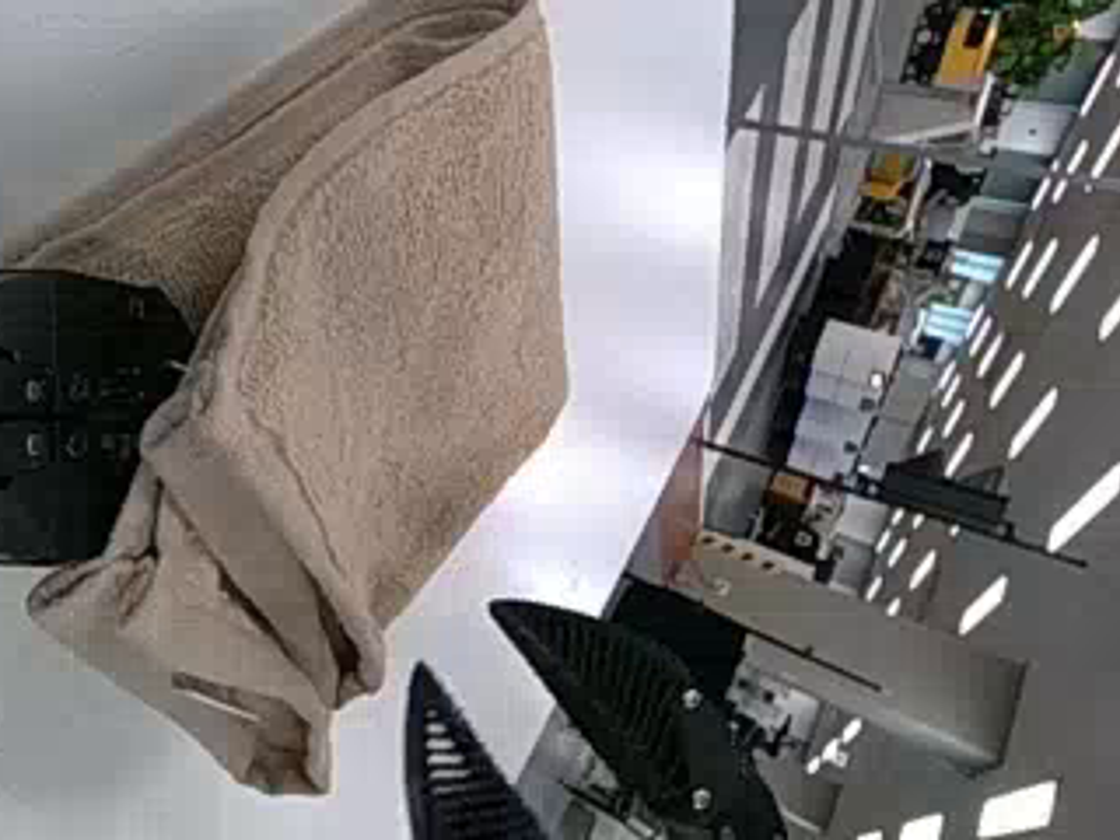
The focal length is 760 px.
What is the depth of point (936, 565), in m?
6.943
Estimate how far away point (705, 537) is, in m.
6.527
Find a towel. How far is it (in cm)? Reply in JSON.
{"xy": [334, 218], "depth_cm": 17.9}
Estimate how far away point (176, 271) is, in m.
0.172
